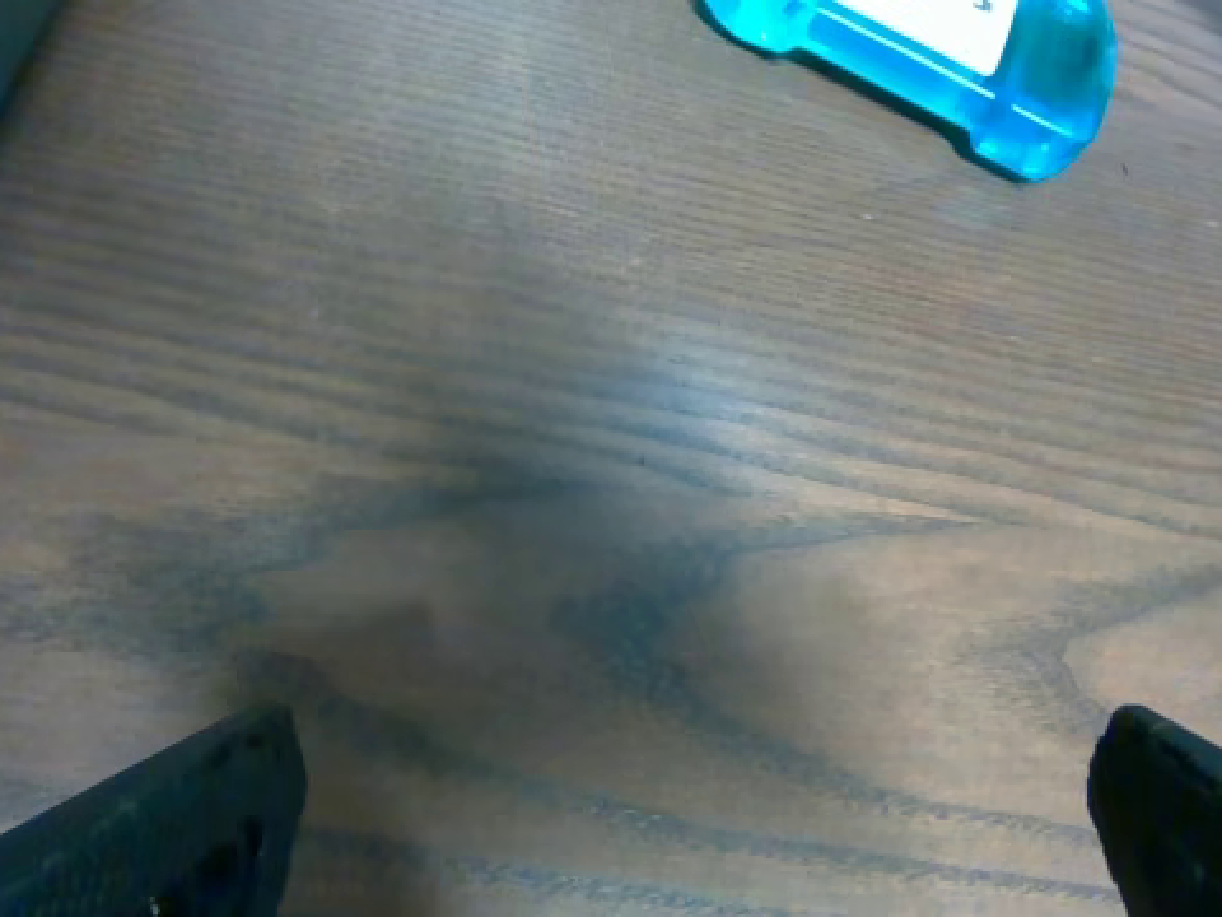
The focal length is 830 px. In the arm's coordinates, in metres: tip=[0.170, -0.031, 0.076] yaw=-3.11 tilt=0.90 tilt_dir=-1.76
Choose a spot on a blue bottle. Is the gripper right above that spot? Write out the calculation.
Blue bottle: at (999, 64)
Spot straight below the gripper: (571, 784)
Offset right in the image ~ 0.111 m
Offset up in the image ~ 0.204 m
Image right, in the arm's axes = (cos(yaw), sin(yaw)) = (cos(-3.11), sin(-3.11)) = (-1.000, -0.032)
Image up, in the arm's axes = (-sin(yaw), cos(yaw)) = (0.032, -1.000)
Move = offset right * image right + offset up * image up = 0.111 * (-1.000, -0.032) + 0.204 * (0.032, -1.000) = (-0.104, -0.208) m
Target = tip + move = (0.170, -0.031) + (-0.104, -0.208) = (0.066, -0.239) m
Length of the move = sqrt((-0.104)**2 + (-0.208)**2) = 0.233 m
Lined up (within 0.02 m)? 0.233 >= 0.02, so no
